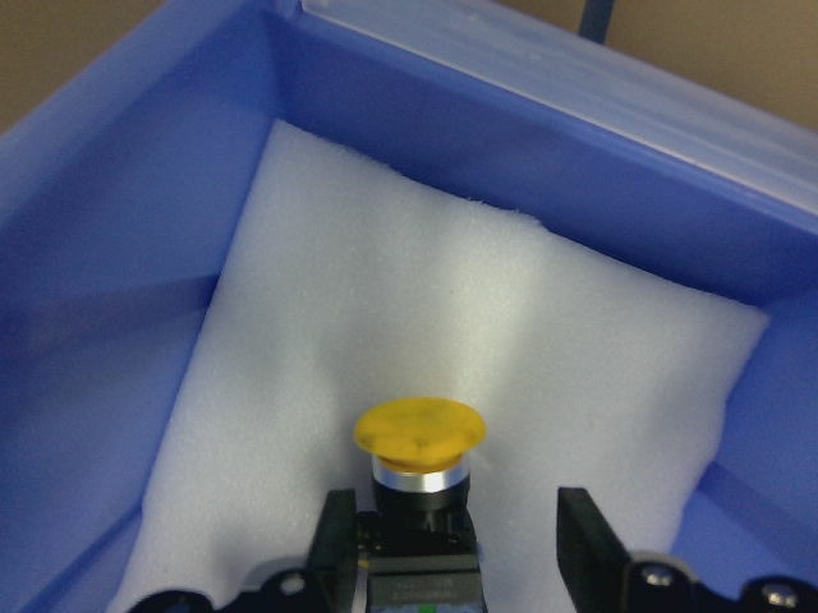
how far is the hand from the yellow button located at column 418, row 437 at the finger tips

0.025 metres.

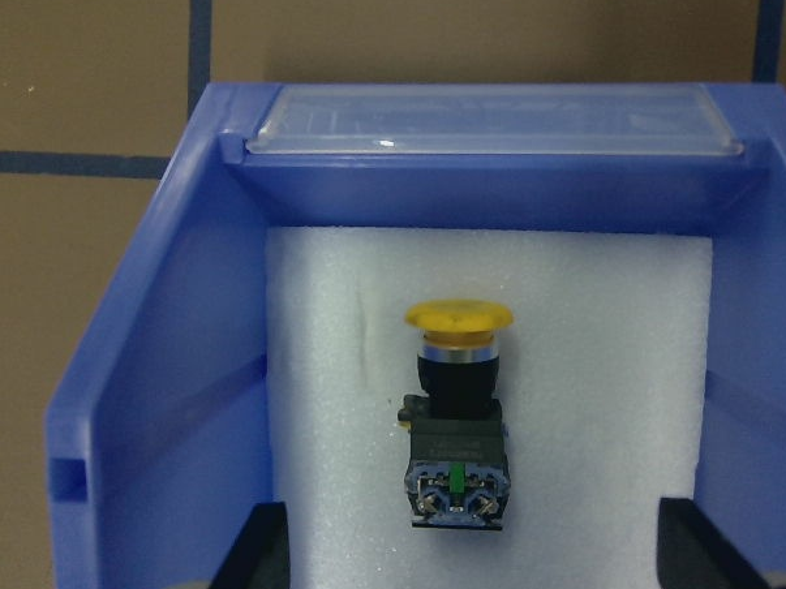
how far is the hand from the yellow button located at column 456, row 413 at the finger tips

0.056 metres.

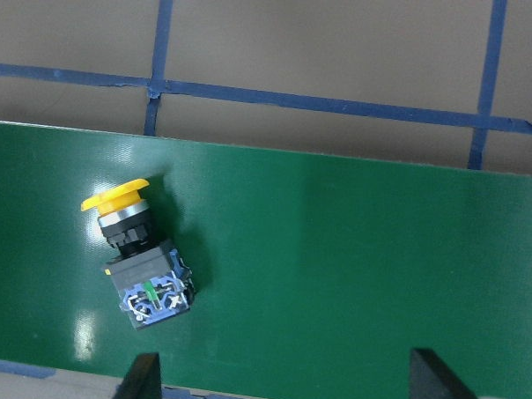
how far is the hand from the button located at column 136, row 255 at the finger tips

0.109 metres.

